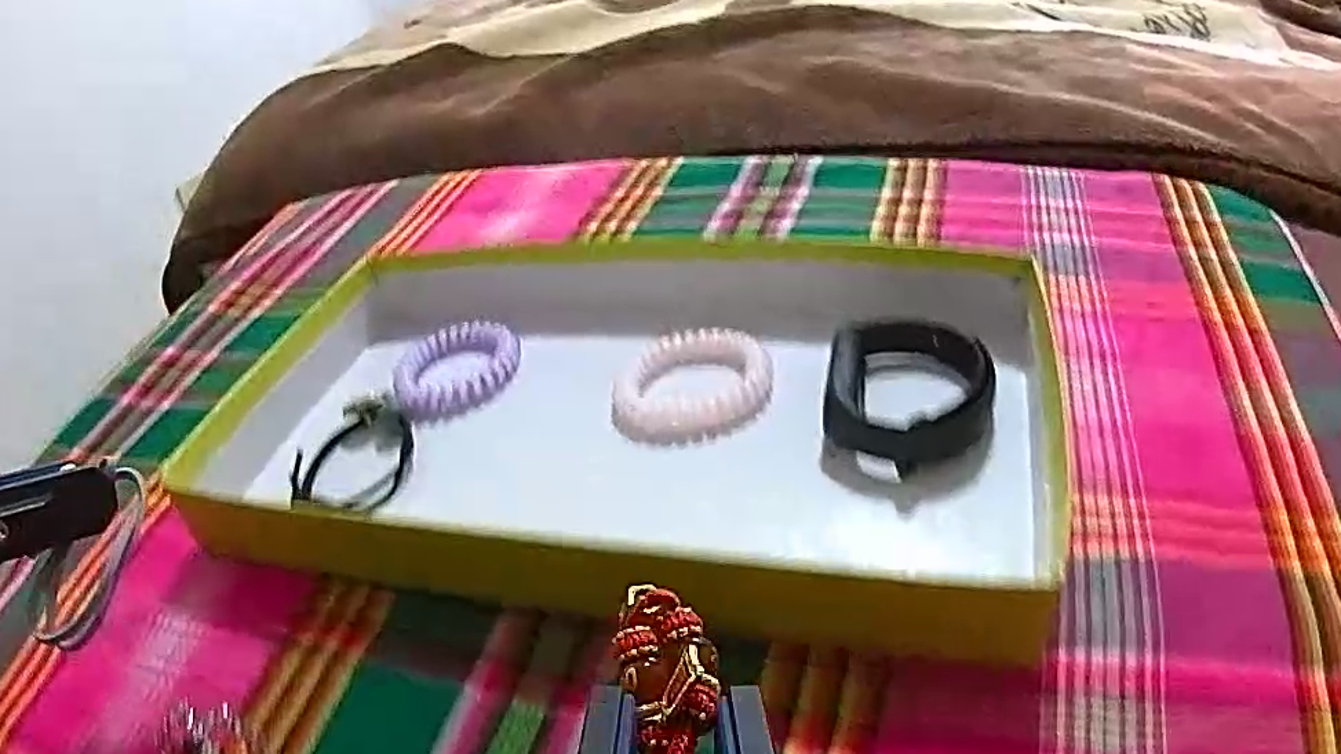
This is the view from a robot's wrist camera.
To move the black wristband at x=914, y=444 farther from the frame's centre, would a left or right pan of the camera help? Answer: Left
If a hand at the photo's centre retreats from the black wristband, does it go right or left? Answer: Left
